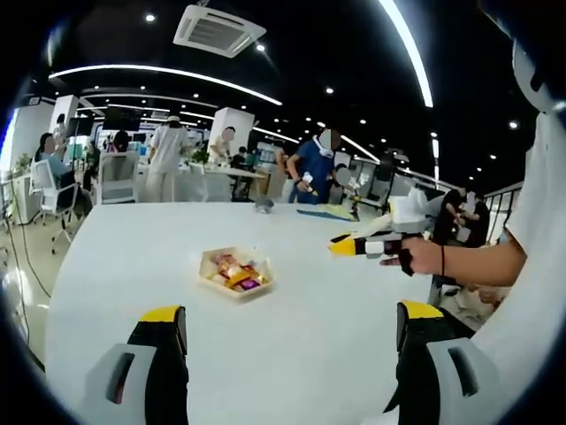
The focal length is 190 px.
[request] checking depth order, the spot at pixel (x=303, y=361) or the shallow pale container near (x=236, y=272) nearer the camera?
[reply] The spot at pixel (x=303, y=361).
[request] distance from camera to the white table near (x=132, y=266)?
[reply] 363 mm.
[request] camera to the spot at pixel (x=288, y=317) distance pls
[reply] 378 mm.
[request] From where the camera stands, is the spot at pixel (x=190, y=307) or the spot at pixel (x=133, y=167) closer?
[reply] The spot at pixel (x=190, y=307).
[request] Would you say the spot at pixel (x=208, y=258) sits under 880 mm away from the camera?
[reply] Yes.
[request] Tell me the distance from the viewpoint to the spot at pixel (x=154, y=112).
[reply] 4235 mm.
